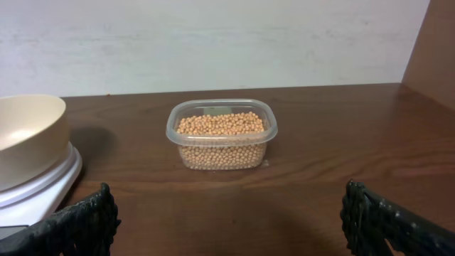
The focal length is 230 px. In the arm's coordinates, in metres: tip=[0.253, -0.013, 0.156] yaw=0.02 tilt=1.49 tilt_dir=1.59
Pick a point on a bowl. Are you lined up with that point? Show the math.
Bowl: at (33, 124)
Where the gripper would land if lowered straight down: below the image
Gap right in the image: about -0.299 m
Gap up in the image: about 0.240 m
Image right, in the arm's axes = (cos(yaw), sin(yaw)) = (cos(0.02), sin(0.02)) = (1.000, 0.020)
Image up, in the arm's axes = (-sin(yaw), cos(yaw)) = (-0.020, 1.000)
Move = gap right * image right + gap up * image up = -0.299 * (1.000, 0.020) + 0.240 * (-0.020, 1.000) = (-0.304, 0.234) m
New position = tip + move = (0.253, -0.013) + (-0.304, 0.234) = (-0.051, 0.221) m
Length of the move = sqrt((-0.304)^2 + 0.234^2) = 0.384 m
Lined up (within 0.02 m)? 0.384 >= 0.02, so no
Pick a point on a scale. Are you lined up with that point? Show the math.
Scale: at (30, 201)
Where the gripper would land if lowered straight down: below the image
Gap right in the image: about -0.240 m
Gap up in the image: about 0.129 m
Image right, in the arm's axes = (cos(yaw), sin(yaw)) = (cos(0.02), sin(0.02)) = (1.000, 0.020)
Image up, in the arm's axes = (-sin(yaw), cos(yaw)) = (-0.020, 1.000)
Move = gap right * image right + gap up * image up = -0.240 * (1.000, 0.020) + 0.129 * (-0.020, 1.000) = (-0.243, 0.124) m
New position = tip + move = (0.253, -0.013) + (-0.243, 0.124) = (0.010, 0.111) m
Length of the move = sqrt((-0.243)^2 + 0.124^2) = 0.273 m
Lined up (within 0.02 m)? 0.273 >= 0.02, so no
